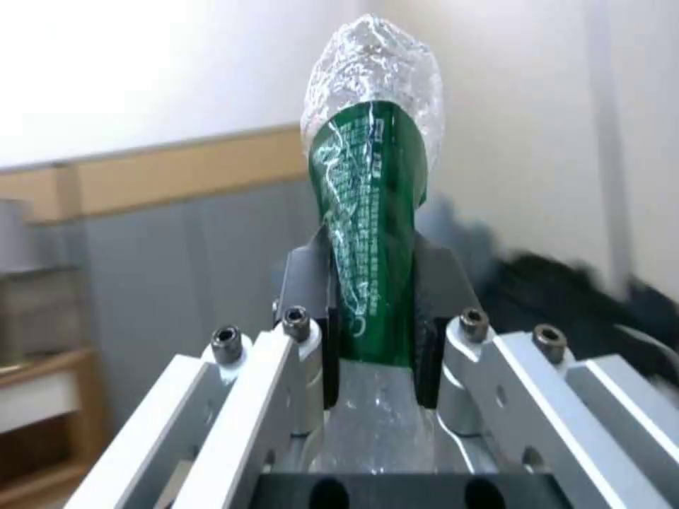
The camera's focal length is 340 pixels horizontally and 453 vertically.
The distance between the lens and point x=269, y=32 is 166.4 cm.
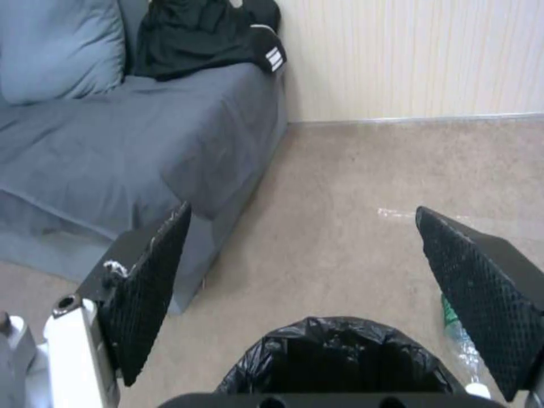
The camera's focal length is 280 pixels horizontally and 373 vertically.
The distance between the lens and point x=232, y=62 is 83.3 cm.
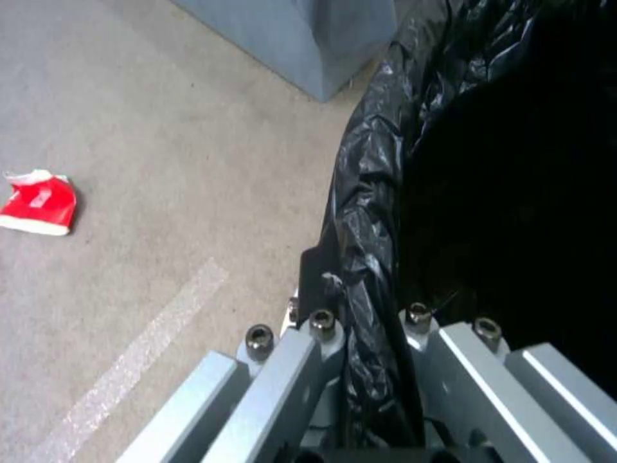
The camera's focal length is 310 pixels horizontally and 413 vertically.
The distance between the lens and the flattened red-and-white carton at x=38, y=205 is 56.8 cm.
